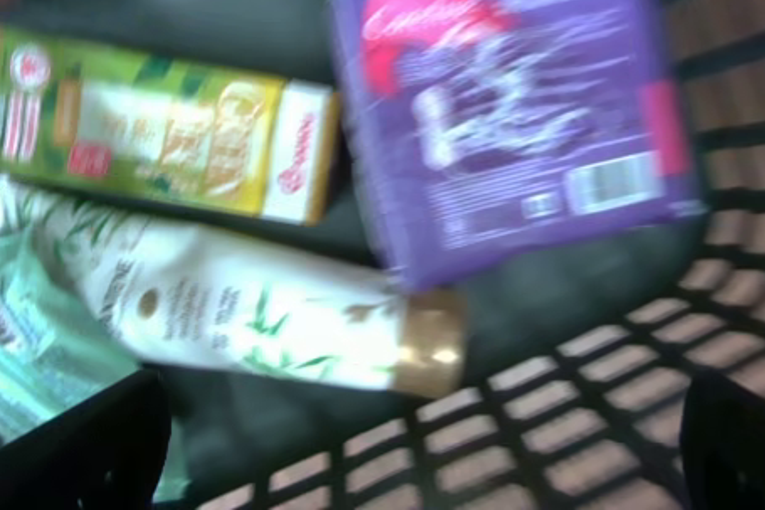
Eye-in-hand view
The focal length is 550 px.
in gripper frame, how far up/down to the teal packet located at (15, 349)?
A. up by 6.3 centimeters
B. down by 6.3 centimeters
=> B.
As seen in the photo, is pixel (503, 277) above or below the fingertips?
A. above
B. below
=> A.
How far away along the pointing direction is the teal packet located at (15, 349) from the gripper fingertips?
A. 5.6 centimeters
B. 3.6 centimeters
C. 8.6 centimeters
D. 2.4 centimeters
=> C.
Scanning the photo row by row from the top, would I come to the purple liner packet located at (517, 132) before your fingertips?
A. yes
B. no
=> A.
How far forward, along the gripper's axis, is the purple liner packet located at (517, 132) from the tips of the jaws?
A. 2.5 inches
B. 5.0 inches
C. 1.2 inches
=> B.
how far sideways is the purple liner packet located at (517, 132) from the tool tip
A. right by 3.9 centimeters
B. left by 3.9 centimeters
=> A.
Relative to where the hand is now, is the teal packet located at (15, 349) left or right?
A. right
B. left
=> B.
